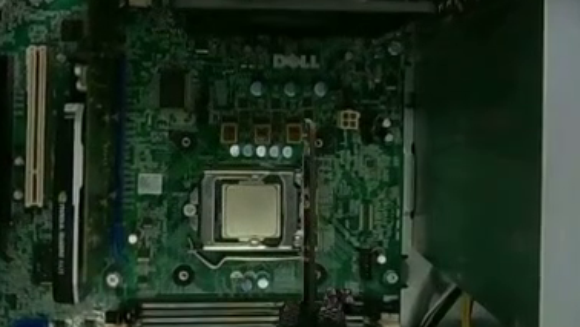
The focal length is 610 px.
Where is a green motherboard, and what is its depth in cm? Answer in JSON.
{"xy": [138, 163], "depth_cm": 34.2}
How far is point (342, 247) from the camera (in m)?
0.351
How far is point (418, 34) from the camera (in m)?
0.358
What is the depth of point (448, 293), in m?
0.343
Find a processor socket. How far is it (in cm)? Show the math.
Location: (247, 206)
Edge pixels: (245, 171), (245, 251)
Apparent size = 251 − 171 = 80 px
Actual size ≈ 4.5 cm
Depth = focal length × actual size / apparent size = 610 × 4.5 / 80 = 34.3 cm
